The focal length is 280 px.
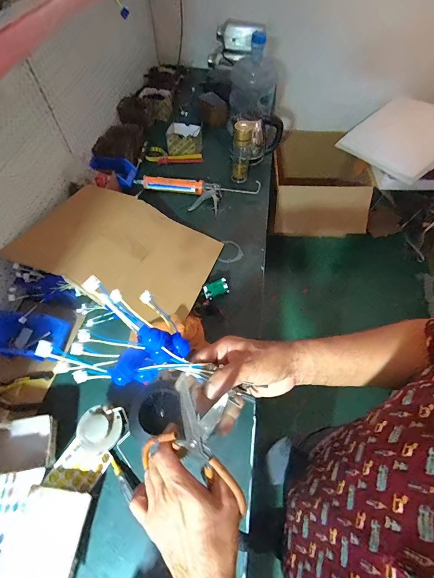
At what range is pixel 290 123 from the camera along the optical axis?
7.454ft

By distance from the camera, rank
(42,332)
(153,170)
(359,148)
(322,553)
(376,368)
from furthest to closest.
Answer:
(359,148)
(153,170)
(42,332)
(376,368)
(322,553)

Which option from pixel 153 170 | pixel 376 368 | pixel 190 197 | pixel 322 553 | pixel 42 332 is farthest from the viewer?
pixel 153 170

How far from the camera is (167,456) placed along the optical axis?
1.039 feet

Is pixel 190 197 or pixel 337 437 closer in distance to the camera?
pixel 337 437

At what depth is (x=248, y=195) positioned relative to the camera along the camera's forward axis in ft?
3.79

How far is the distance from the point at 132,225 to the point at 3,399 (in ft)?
1.98

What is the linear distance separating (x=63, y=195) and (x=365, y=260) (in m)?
1.84

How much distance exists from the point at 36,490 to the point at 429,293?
6.672 ft

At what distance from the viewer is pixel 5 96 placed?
742 mm

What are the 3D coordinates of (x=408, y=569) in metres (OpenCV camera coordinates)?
(0.126, 0.186, 0.184)

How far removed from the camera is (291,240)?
74.33 inches

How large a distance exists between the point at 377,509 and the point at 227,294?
2.297ft

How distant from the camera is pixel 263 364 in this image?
32.8 cm

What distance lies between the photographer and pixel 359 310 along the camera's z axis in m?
1.84

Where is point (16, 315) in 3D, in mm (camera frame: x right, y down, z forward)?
(-590, 77, 817)

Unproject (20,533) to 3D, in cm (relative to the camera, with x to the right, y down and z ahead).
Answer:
(-43.7, 54.4, 61.8)

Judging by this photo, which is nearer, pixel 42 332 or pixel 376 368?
pixel 376 368

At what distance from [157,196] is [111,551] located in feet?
3.69

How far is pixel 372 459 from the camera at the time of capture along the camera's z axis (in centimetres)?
26.0

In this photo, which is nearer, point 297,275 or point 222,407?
point 222,407

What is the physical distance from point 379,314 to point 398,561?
6.161 ft

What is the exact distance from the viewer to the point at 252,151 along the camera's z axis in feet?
4.17
